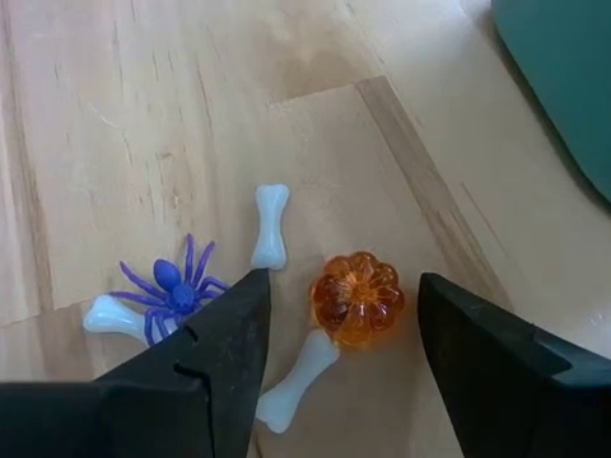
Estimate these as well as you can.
Query: Once the image is turned upside down by a half-turn rotation, is the spider on the right or left of the orange pumpkin?
Result: right
Query: After rotating the image 180 degrees, does the orange pumpkin appear to the left of the spider?
Result: yes
Query: Sweeping a ruler's edge top-to-bottom across the picture, which object does it meet first, the spider or the bone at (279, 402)?
Result: the spider
